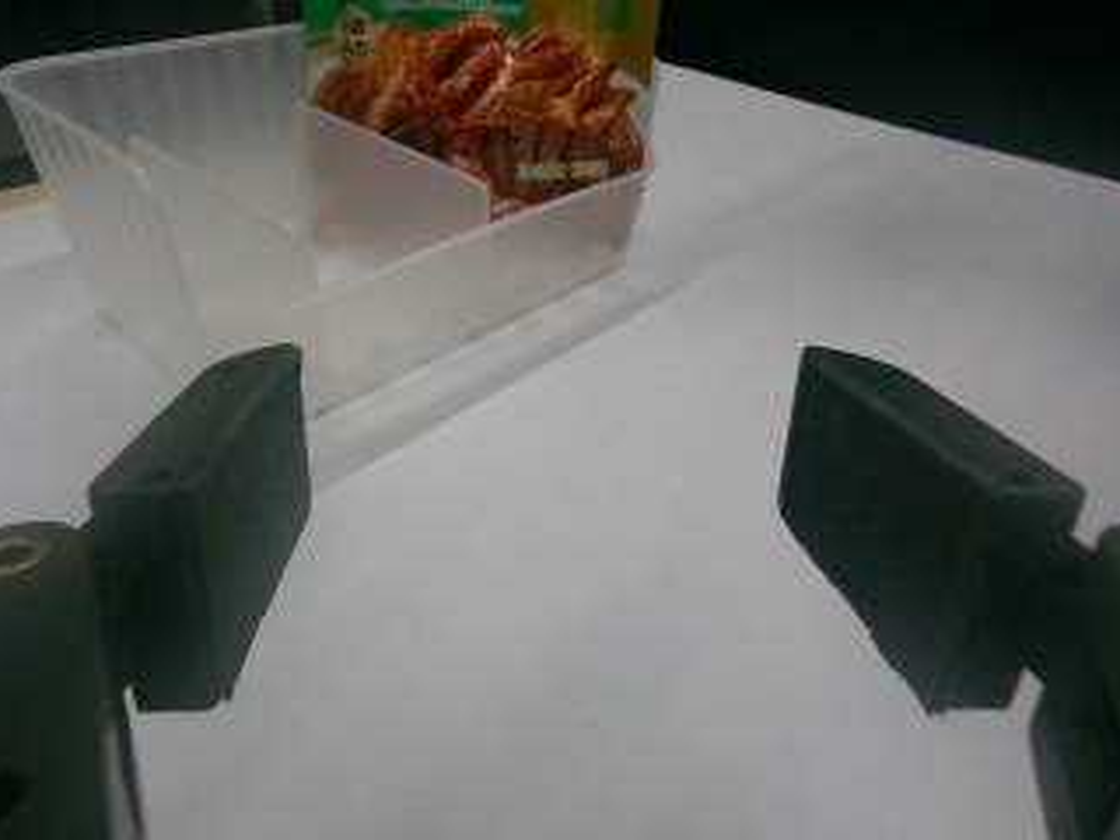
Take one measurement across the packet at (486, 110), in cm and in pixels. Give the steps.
True size: about 14.5 cm
Endpoints: (327, 110), (649, 110)
Apparent size = 649 - 327 = 322 px
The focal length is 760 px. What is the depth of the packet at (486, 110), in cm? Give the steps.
Depth = focal length * true size / apparent size = 760 * 14.5 / 322 = 34.2 cm
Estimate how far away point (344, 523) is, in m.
0.23
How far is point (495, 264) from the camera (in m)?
0.29
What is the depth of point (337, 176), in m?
0.33
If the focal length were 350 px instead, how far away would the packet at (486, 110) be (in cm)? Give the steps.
Depth = focal length * true size / apparent size = 350 * 14.5 / 322 = 15.8 cm
